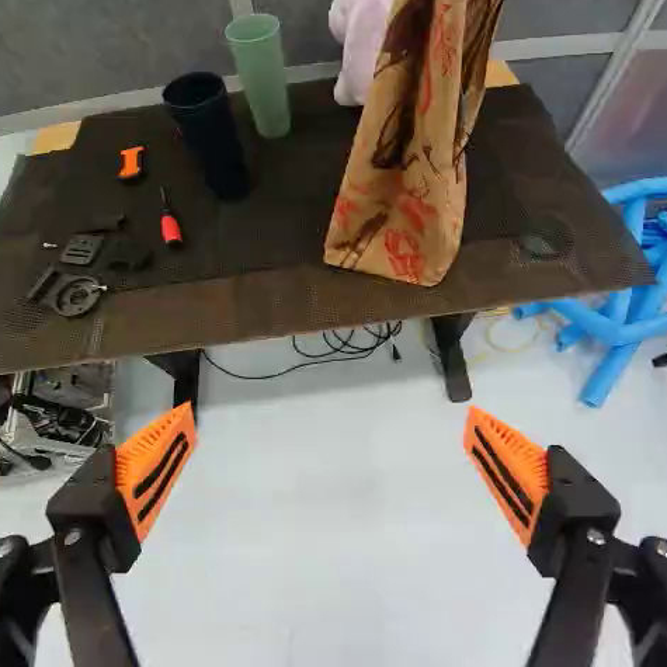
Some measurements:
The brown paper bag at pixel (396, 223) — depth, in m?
Approximately 0.45m
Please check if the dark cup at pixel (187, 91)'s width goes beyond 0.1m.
No
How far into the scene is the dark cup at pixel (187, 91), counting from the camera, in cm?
Approximately 50cm
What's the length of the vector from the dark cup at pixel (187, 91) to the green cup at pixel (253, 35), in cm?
Approximately 19cm
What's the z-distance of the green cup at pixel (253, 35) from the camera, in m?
Approximately 0.57m
